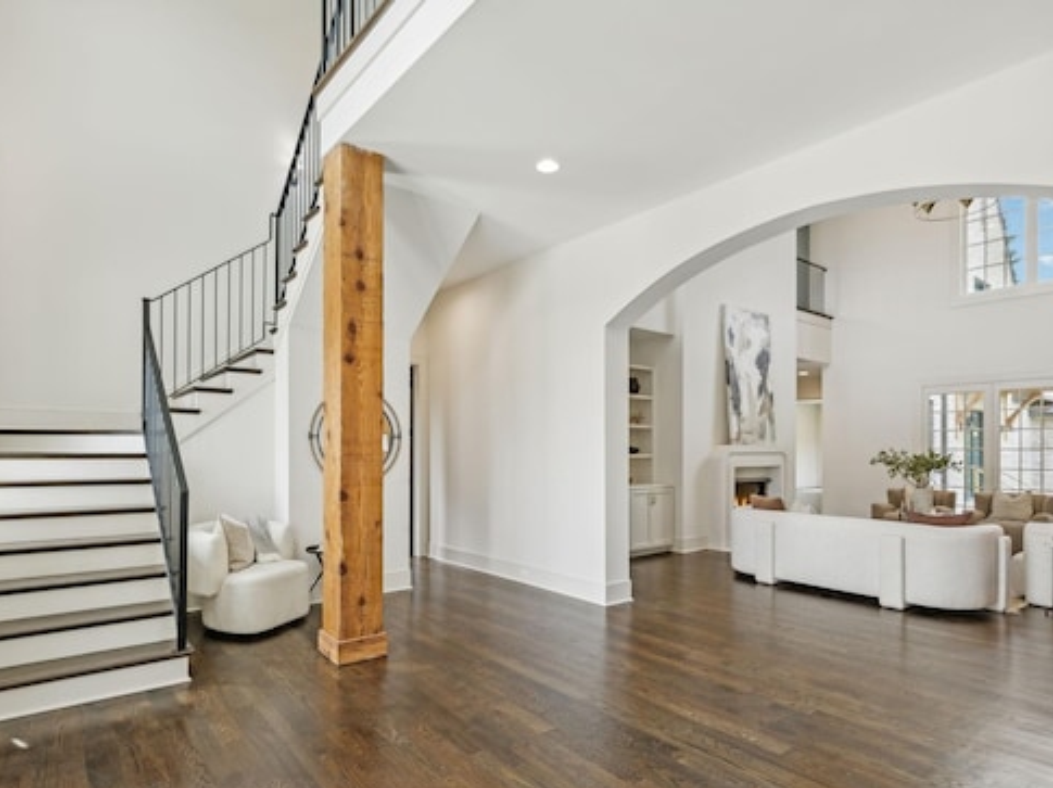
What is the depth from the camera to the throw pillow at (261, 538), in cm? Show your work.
Edges: (257, 516), (269, 559)
Real size across the line of sight ≈ 36.9 cm
Size in pixels = √((269 − 257)² + (559 − 516)²) = 45 px
Focal length ≈ 640 px
Depth = focal length × real size / size in pixels = 640 × 36.9 / 45 = 524.8 cm
